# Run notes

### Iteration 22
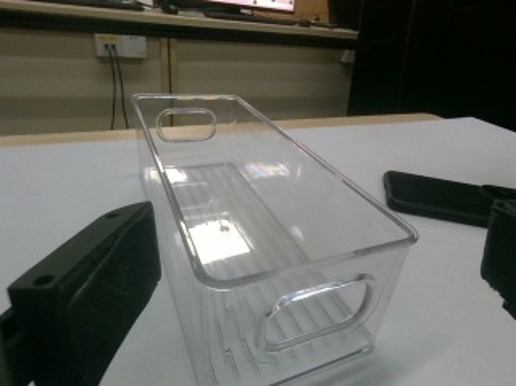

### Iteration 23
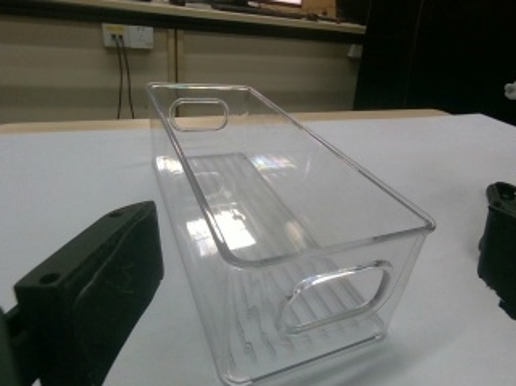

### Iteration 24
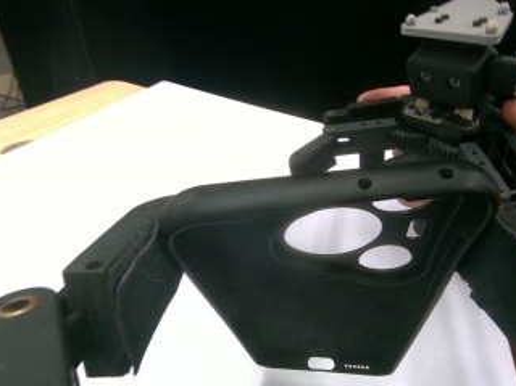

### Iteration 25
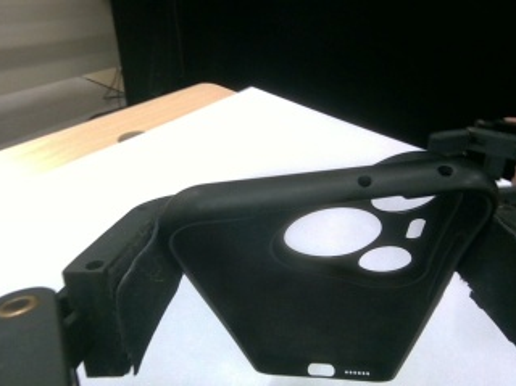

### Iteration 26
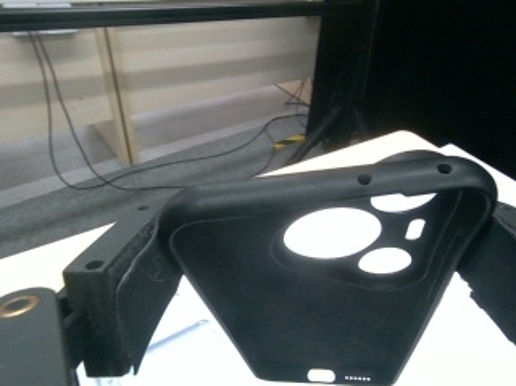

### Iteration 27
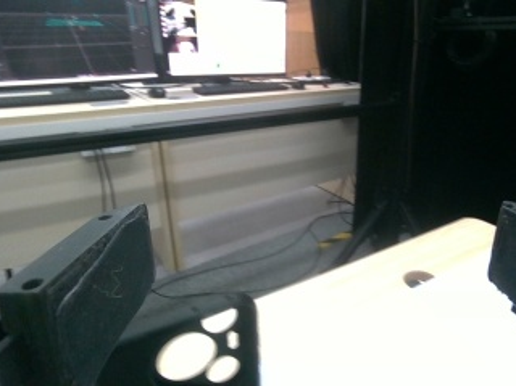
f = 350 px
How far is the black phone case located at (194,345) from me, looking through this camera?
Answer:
382 mm
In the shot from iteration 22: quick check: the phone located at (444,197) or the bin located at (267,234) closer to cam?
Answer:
The bin
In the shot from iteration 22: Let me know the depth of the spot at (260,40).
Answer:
1212 mm
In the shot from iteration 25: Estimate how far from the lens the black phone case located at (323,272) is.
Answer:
95 mm
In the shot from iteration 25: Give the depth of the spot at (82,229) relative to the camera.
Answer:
322 mm
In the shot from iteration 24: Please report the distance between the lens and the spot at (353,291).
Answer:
99 mm
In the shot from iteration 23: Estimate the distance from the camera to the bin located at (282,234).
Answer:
265 mm
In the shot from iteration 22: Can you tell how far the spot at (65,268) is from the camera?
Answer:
64 mm
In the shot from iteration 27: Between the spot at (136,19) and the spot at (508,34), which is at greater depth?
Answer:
The spot at (136,19)
